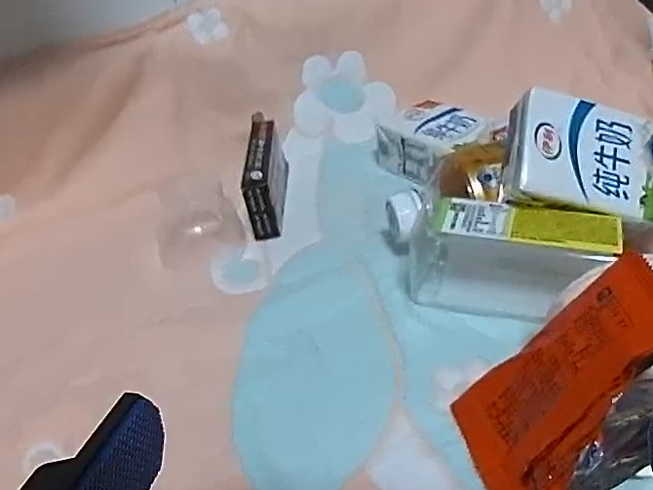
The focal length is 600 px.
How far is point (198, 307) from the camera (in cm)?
34.7
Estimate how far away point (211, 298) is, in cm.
35.5
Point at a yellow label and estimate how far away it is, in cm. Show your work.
Pixel: (584, 231)
Edge pixels: (510, 223), (622, 236)
Apparent size = sqrt((622 - 510)**2 + (236 - 223)**2) = 113 px
Actual size ~ 6.0 cm
Distance = focal length * actual size / apparent size = 600 * 6.0 / 113 = 31.9 cm
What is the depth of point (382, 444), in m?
0.263
